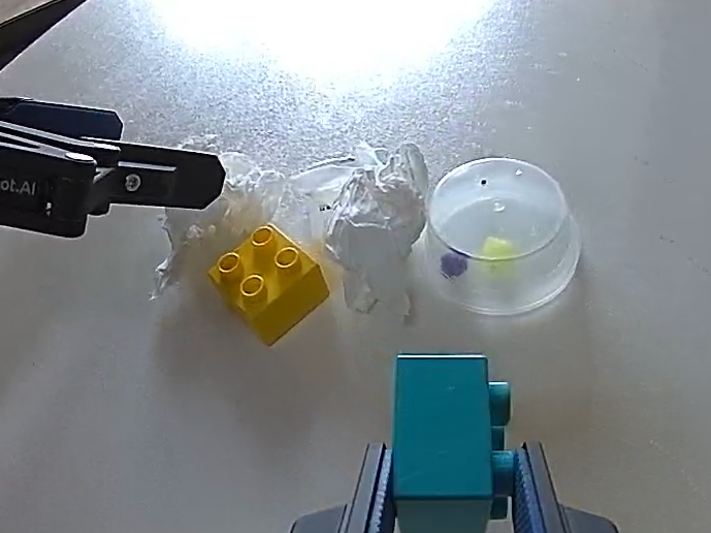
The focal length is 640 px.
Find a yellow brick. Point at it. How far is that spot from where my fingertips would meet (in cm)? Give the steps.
Where the fingertips would meet: at (454, 483), depth ~ 12.9 cm
Yellow brick: at (268, 279), depth ~ 21.8 cm
Ahead = object depth - fingertip depth = 21.8 - 12.9 = 8.9 cm
Right of the fingertips ~ -6.5 cm
Down from the fingertips ~ -4.7 cm
Total distance = sqrt(ahead**2 + right**2 + down**2) = sqrt(8.9**2 + (-6.5)**2 + (-4.7)**2) = 12.0 cm
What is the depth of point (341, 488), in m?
0.194
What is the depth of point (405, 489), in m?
0.114
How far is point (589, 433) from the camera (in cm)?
19.6
